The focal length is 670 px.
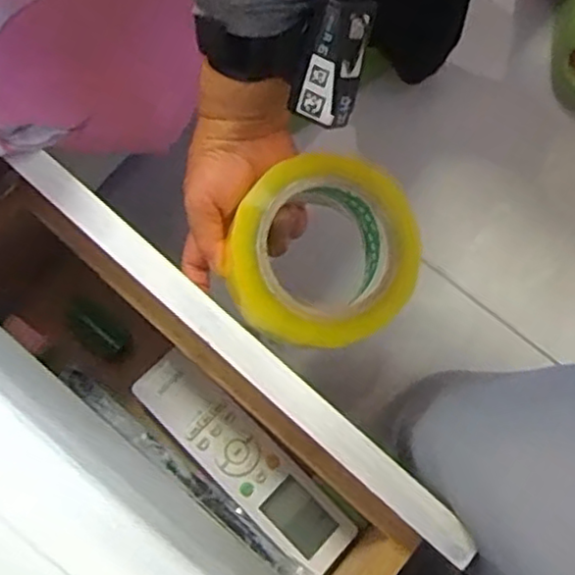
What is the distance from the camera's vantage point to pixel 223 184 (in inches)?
16.20

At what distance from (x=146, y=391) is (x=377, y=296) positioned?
0.681ft

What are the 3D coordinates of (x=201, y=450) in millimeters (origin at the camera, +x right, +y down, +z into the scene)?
(-62, 117, 496)

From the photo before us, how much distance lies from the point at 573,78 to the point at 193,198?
439mm

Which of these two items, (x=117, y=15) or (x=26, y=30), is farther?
(x=117, y=15)

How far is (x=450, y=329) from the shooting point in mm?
649

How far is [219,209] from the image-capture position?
417mm

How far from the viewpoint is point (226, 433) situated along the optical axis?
50.1 centimetres

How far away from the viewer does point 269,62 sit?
37.1cm

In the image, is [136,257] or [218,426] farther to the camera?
[218,426]

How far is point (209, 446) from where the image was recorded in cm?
49.7

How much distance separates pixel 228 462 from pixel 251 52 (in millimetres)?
286

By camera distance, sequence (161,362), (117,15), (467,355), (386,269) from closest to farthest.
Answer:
(386,269) → (117,15) → (161,362) → (467,355)

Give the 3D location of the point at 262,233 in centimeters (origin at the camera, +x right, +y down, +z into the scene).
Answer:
(-1.4, -3.2, 38.9)

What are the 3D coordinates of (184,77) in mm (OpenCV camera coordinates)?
(-80, -163, 519)

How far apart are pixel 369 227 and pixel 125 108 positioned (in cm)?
20.4

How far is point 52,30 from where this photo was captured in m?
0.429

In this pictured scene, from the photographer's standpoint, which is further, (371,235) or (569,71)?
(569,71)

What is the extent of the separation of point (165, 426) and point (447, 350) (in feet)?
0.928

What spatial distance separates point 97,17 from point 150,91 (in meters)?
0.068

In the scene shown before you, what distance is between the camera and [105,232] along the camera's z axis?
1.347 ft

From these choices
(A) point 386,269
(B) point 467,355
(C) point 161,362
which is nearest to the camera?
(A) point 386,269

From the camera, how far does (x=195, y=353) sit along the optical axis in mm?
439
